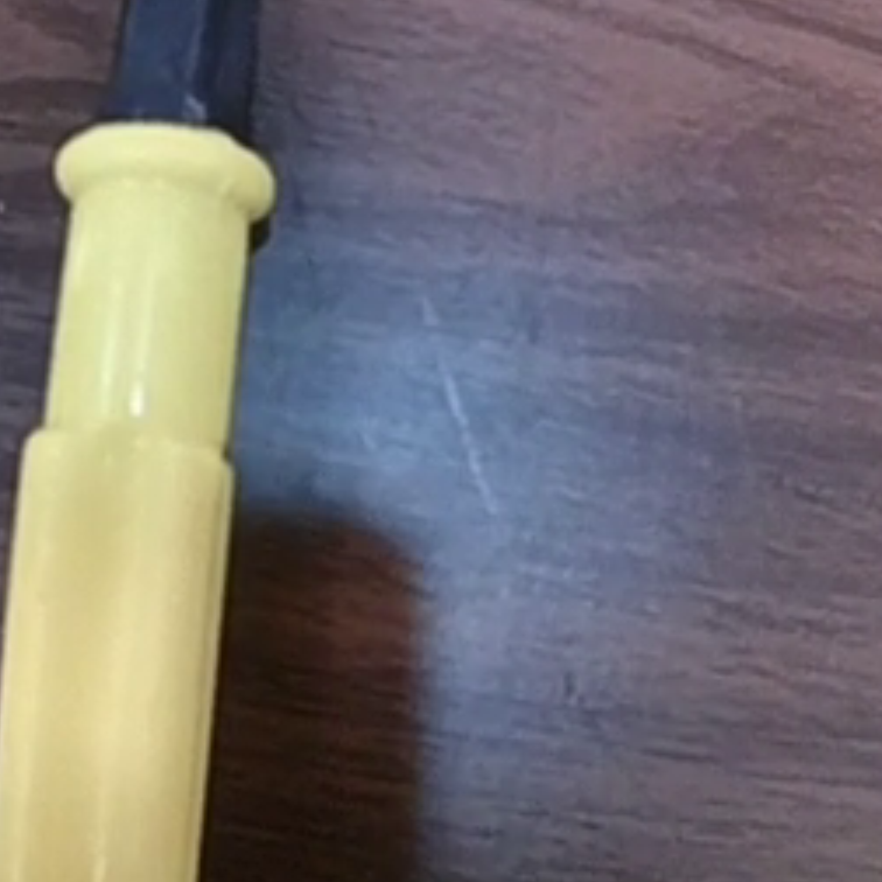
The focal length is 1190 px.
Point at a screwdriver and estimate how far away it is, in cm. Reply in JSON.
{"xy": [127, 477], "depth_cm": 9.0}
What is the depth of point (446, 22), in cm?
11.4
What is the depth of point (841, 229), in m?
0.109
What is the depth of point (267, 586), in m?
0.106
